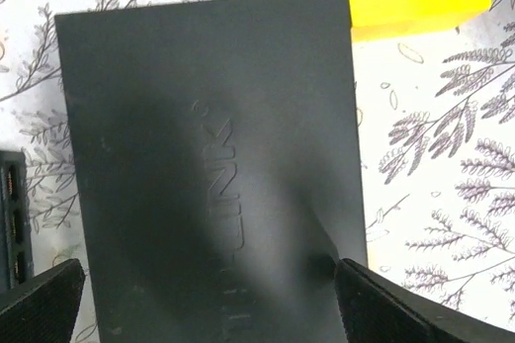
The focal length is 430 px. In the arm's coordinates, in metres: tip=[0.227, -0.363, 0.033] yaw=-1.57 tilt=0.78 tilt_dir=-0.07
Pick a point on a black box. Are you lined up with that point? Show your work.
Black box: pixel (210, 82)
Where the gripper would land if it went straight down: (210, 263)
Gap right in the picture: about 0.000 m
Gap up in the picture: about 0.062 m
Picture right, in the arm's axes = (cos(yaw), sin(yaw)) = (cos(-1.57), sin(-1.57)) = (0.001, -1.000)
Picture up, in the arm's axes = (-sin(yaw), cos(yaw)) = (1.000, 0.001)
Move = gap right * picture right + gap up * picture up = 0.000 * (0.001, -1.000) + 0.062 * (1.000, 0.001) = (0.062, 0.000) m
Goal = tip + move = (0.227, -0.363) + (0.062, 0.000) = (0.289, -0.363) m
Length of the move = sqrt(0.062^2 + 0.000^2) = 0.062 m
Lined up (within 0.02 m)? 0.062 >= 0.02, so no
